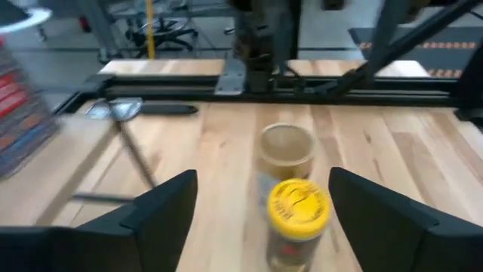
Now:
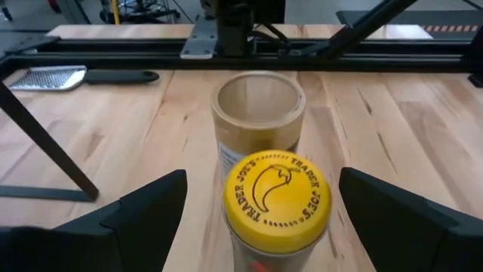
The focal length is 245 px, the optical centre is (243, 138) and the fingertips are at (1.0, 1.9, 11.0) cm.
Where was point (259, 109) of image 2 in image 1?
[286, 151]
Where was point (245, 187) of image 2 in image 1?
[280, 201]
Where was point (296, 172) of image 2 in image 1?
[310, 193]
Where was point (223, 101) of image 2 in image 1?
[263, 145]
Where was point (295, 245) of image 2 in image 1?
[309, 234]
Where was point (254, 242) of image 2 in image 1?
[286, 233]
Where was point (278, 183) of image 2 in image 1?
[300, 199]
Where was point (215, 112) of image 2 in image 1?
[259, 153]
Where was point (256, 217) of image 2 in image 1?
[287, 218]
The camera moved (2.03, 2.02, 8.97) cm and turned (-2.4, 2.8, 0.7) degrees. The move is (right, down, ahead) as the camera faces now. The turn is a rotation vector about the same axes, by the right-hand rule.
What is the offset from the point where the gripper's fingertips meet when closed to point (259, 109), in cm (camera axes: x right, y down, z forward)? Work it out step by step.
Same point in image 1: (286, 151)
Lens distortion: small
Corrected for the turn = (286, 151) rotated by (2.4, -2.8, -0.7) degrees = (274, 140)
Parallax in y = 140 - 109 = 31 px
Pixels from centre = 140 - 138 = 2 px
Depth = (focal length × move down - pixels from centre × move ahead) / parallax = (245 × 2.02 - 2 × 8.97) / 31 = (494.9 - 17.94) / 31 = 476.96 / 31 = 15.4 cm
Right of the camera = (x - centre x) × depth / focal length = (259 - 243) × 15.4 / 245 = 1.0 cm
Down from the camera = (y - centre y) × depth / focal length = (109 - 138) × 15.4 / 245 = -1.8 cm
From the fingertips = (right, down, depth) - fingertips = (1.0, -1.8, 15.4) - (1.0, 1.9, 11.0) = (0.0, -3.7, 4.4) cm
Between the fingers? no
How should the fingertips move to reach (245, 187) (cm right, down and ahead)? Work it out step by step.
Same point in image 1: (280, 201)
Lens distortion: small
Corrected for the turn = (280, 201) rotated by (2.4, -2.8, -0.7) degrees = (268, 189)
Parallax in x = 268 - 245 = 23 px
Pixels from centre = 268 - 243 = 25 px
Depth = (focal length × move right - pixels from centre × move ahead) / parallax = (245 × 2.03 - 25 × 8.97) / 23 = (497.35 - 224.25) / 23 = 273.1 / 23 = 11.9 cm
Right of the camera = (x - centre x) × depth / focal length = (245 - 243) × 11.9 / 245 = 0.1 cm
Down from the camera = (y - centre y) × depth / focal length = (187 - 138) × 11.9 / 245 = 2.4 cm
From the fingertips = (right, down, depth) - fingertips = (0.1, 2.4, 11.9) - (1.0, 1.9, 11.0) = (-0.9, 0.5, 0.9) cm
Between the fingers? maybe
